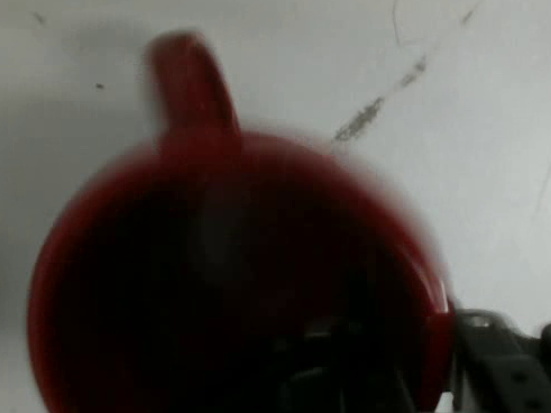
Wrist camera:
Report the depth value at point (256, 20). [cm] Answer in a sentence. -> Along the camera's viewing axis, point (256, 20) is 24.2 centimeters out.
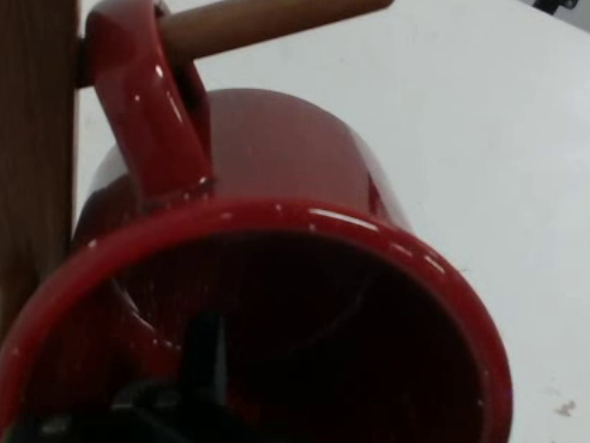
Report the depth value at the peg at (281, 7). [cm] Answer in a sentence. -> Along the camera's viewing axis, the peg at (281, 7) is 15.1 centimeters out.
